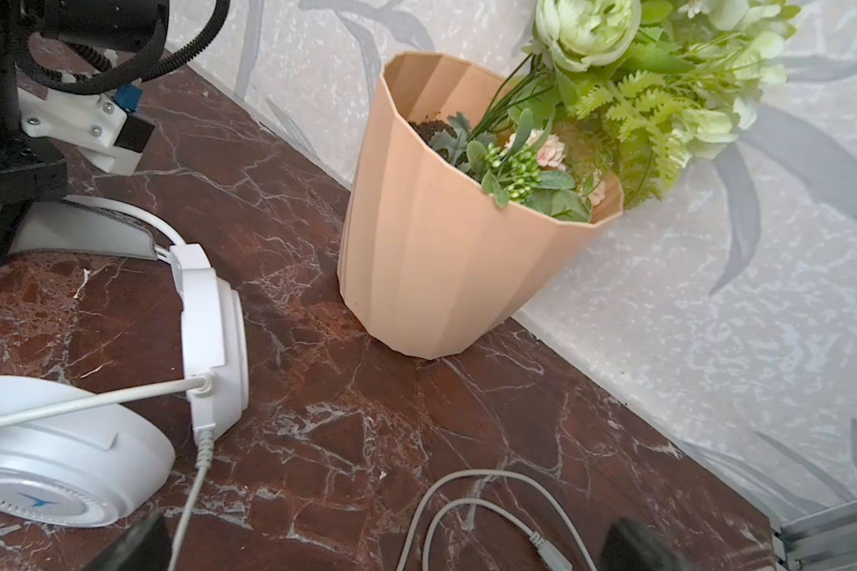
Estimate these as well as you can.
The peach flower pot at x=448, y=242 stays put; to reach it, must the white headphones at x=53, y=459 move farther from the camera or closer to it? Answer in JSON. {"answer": "farther"}
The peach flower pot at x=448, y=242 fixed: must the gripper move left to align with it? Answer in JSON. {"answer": false}
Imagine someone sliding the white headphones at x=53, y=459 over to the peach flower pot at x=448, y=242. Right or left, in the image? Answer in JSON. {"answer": "right"}
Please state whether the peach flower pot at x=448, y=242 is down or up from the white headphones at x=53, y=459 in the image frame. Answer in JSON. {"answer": "up"}
